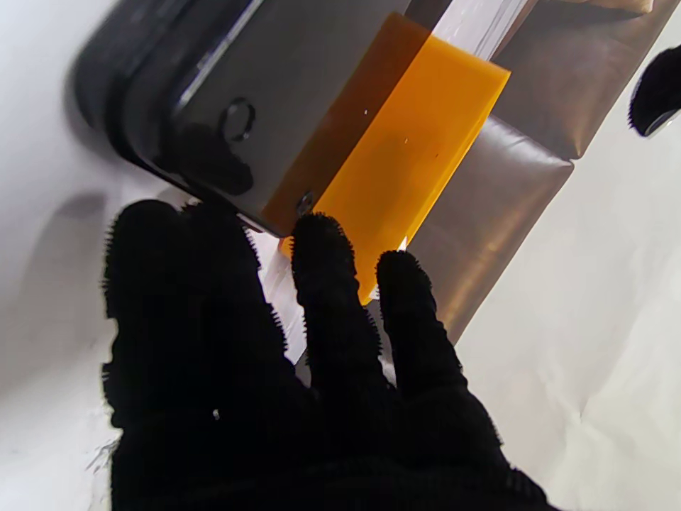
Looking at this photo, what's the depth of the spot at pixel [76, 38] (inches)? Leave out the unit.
3.0
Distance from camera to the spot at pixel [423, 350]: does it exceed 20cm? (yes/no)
no
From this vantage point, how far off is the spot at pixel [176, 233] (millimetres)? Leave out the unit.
97
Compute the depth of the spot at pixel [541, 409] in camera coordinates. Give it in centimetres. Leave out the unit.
50.6
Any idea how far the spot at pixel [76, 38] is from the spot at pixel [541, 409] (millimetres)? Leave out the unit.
593
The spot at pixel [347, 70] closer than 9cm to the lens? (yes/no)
no
